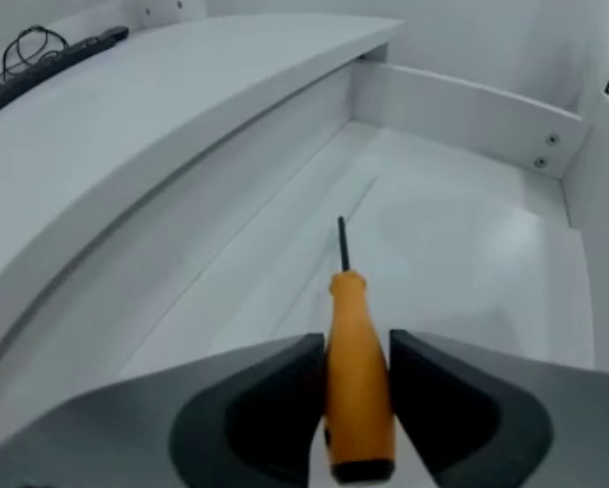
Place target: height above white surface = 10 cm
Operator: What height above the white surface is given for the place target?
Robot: The given height is 10 cm.
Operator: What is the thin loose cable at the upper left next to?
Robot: A long black object
Operator: Measure the straight-line distance from the spot at 484,258 to the screwdriver at 358,379.
Robot: 5.4 inches
Operator: Identify whichever of the spot at 484,258 and the screwdriver at 358,379 lies farther from the camera.
Robot: the spot at 484,258
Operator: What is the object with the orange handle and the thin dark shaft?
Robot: It is a screwdriver.
Operator: What distance is the point at 242,323 from the camera at?
Robot: 6.6 inches
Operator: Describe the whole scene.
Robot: A gripper with dark fingertips holds an orange-handled tool over a smooth white surface. A white curved ledge runs along the left, with a black object and a loose cable on it. A low white panel with screws stands at the back.
